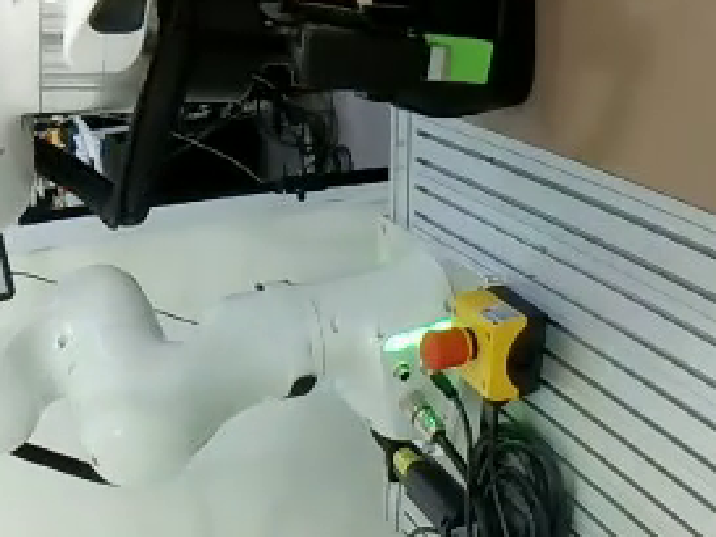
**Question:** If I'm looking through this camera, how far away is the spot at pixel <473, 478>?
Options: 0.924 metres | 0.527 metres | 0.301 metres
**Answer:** 0.924 metres

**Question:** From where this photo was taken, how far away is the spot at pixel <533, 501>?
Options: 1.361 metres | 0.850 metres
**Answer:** 0.850 metres

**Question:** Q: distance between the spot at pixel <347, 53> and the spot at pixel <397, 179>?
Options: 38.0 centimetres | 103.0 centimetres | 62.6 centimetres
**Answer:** 62.6 centimetres

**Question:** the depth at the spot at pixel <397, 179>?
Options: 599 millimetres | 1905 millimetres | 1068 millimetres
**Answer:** 1068 millimetres

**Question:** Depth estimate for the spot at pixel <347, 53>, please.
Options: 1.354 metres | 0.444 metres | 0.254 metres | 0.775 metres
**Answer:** 0.444 metres

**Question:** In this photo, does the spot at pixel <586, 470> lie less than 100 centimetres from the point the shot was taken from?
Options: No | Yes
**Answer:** Yes

